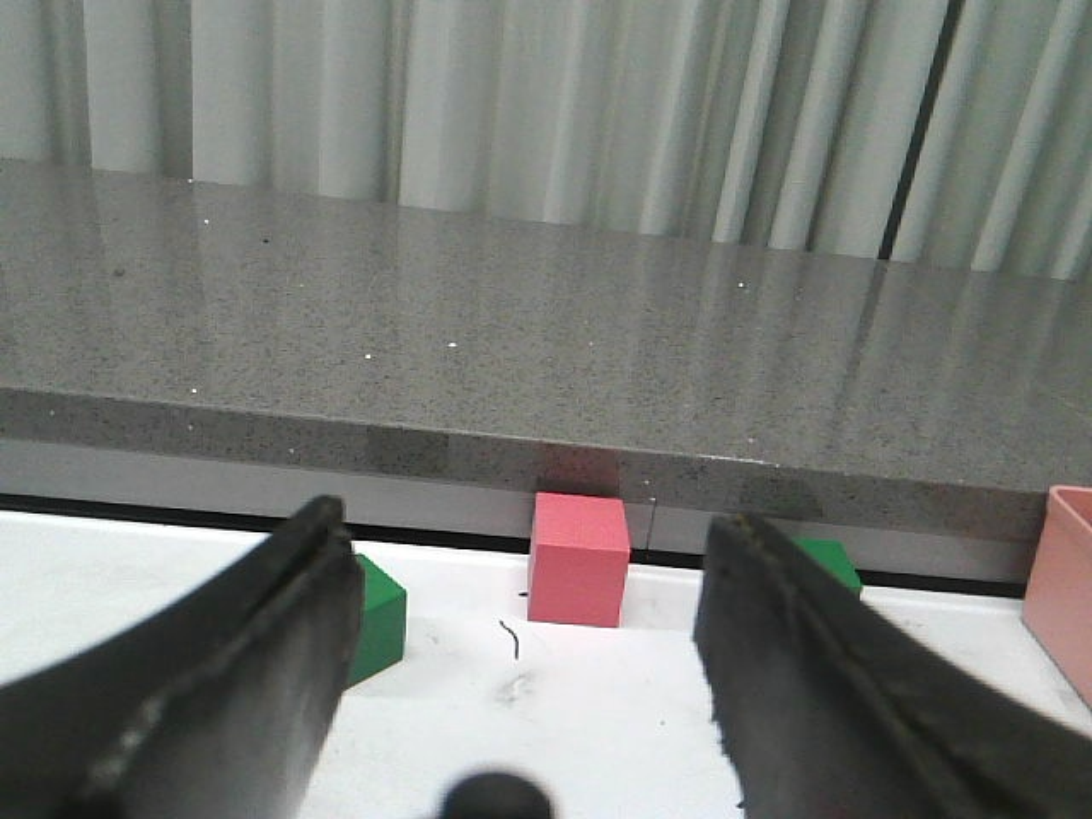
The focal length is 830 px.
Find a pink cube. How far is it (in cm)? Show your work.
Location: (579, 557)
Opposite edges: (574, 623), (585, 496)
Size in pixels = sqrt((585 - 574)^2 + (623 - 496)^2) = 127 px
Real size: about 8.3 cm
Distance from the camera = focal length * real size / size in pixels = 830 * 8.3 / 127 = 54.2 cm
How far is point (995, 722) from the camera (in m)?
0.069
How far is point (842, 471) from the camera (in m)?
0.580
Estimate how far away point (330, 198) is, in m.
1.130
